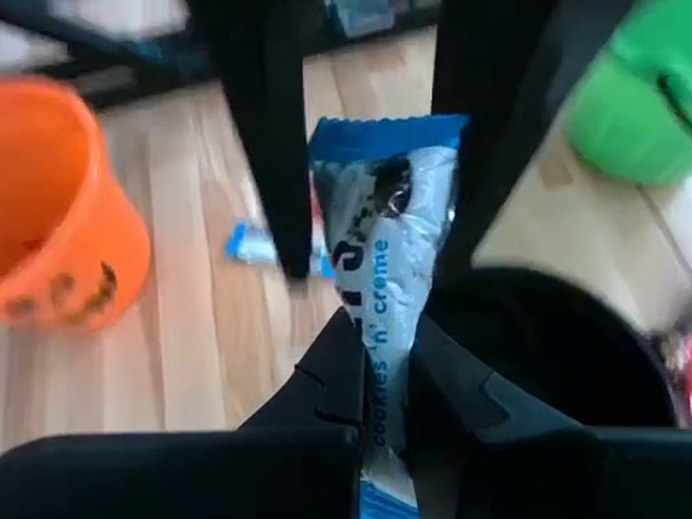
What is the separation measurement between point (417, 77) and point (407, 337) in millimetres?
414

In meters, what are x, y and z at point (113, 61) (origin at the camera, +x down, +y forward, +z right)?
(-0.177, 0.423, -0.207)

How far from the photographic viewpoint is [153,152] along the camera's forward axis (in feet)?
1.472

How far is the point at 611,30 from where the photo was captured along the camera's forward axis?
0.077 meters

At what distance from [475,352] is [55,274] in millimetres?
275

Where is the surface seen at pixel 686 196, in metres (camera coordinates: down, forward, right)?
(-0.050, 0.372, 0.269)

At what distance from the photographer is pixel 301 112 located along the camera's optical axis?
0.243 feet

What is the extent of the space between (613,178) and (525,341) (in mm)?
173

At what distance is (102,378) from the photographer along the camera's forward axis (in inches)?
14.31

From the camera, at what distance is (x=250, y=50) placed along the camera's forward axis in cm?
6.7

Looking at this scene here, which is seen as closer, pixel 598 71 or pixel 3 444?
pixel 598 71

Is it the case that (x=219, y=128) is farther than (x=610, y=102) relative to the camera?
Yes

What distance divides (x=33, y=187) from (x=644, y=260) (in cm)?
47.1

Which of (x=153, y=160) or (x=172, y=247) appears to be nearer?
(x=172, y=247)

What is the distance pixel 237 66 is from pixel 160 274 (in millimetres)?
357

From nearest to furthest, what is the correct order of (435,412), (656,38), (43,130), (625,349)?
(435,412) < (625,349) < (43,130) < (656,38)

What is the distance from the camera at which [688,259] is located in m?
0.352

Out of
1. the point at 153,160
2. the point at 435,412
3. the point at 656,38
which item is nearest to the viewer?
the point at 435,412

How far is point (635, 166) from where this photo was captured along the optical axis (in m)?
0.347

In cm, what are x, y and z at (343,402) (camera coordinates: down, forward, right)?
(1.9, 6.5, 0.0)

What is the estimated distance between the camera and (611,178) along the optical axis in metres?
0.385

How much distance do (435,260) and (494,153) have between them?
0.022m

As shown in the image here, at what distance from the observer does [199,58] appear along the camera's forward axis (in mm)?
454
